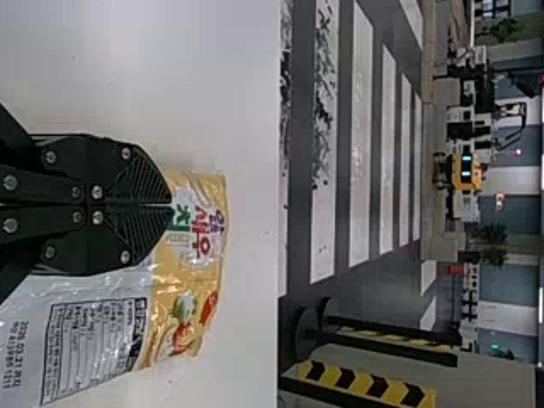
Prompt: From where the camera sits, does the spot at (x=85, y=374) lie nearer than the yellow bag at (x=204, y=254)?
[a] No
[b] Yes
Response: b

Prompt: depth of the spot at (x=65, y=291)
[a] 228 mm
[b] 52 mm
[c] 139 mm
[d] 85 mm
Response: a

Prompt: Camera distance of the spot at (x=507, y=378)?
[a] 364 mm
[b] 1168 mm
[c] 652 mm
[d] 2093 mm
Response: d

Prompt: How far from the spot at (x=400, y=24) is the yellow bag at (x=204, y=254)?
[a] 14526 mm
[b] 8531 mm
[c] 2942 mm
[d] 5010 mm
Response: d

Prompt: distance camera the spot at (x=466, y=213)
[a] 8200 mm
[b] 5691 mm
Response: a

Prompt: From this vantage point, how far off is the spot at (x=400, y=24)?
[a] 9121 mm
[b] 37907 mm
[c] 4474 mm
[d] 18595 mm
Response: c

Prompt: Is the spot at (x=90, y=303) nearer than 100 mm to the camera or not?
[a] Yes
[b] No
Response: b

